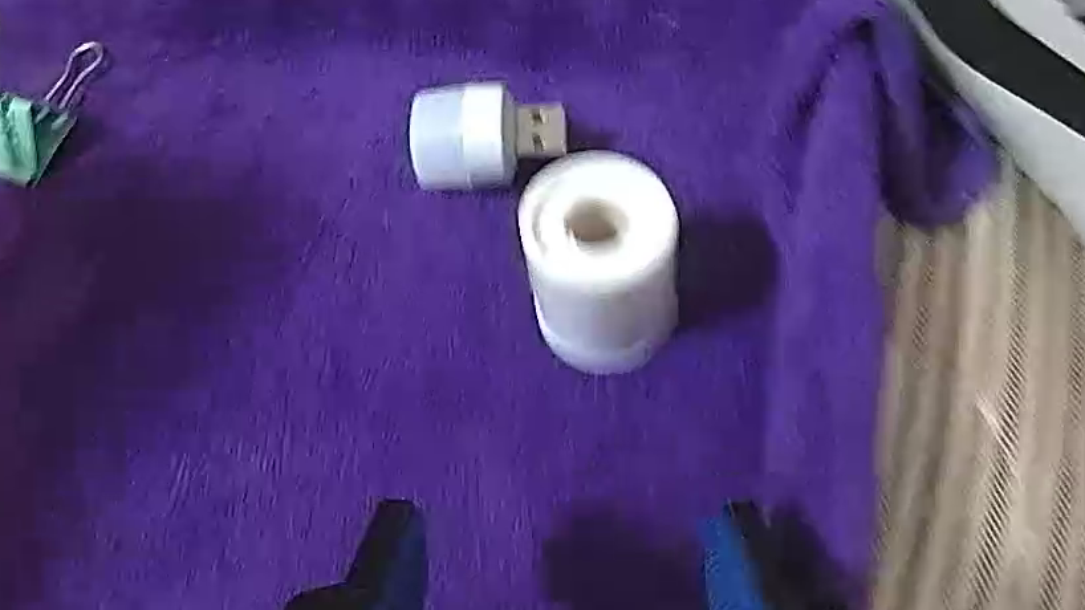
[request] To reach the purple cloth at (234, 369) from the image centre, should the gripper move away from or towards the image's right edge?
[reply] Away from
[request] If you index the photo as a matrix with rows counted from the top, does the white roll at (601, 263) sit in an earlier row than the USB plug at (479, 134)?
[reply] No
